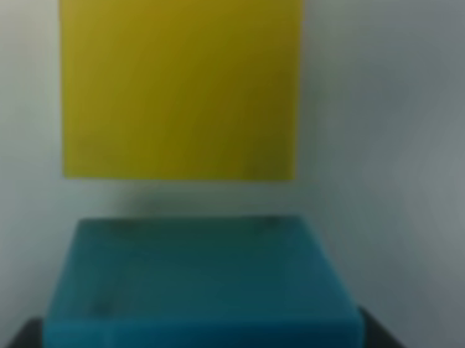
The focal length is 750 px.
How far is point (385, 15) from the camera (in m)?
0.17
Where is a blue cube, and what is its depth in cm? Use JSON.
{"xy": [199, 339], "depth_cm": 10.8}
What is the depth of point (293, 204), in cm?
17.2
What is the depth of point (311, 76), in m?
0.17
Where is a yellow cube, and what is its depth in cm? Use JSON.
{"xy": [180, 58], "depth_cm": 12.5}
